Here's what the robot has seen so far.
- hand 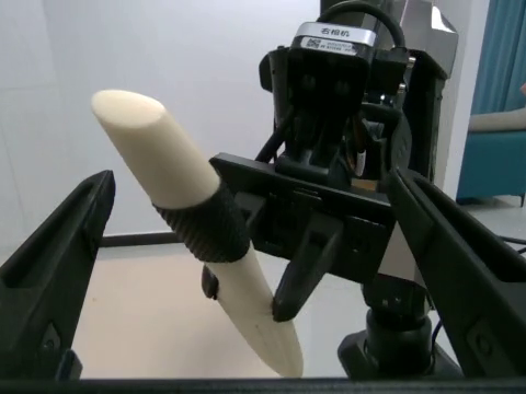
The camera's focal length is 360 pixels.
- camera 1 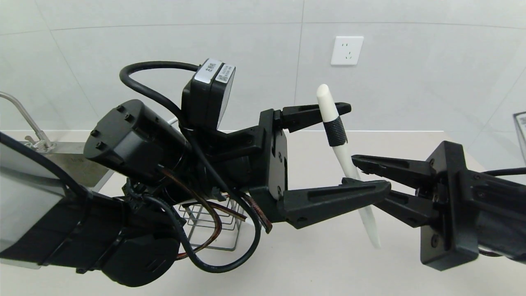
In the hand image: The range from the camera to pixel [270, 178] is 22 centimetres.
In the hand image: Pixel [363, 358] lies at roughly 54 centimetres from the camera.
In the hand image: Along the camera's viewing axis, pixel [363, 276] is 22 centimetres out.
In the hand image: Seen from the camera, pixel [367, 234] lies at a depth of 21 centimetres.
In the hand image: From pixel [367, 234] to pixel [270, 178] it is 7 centimetres.
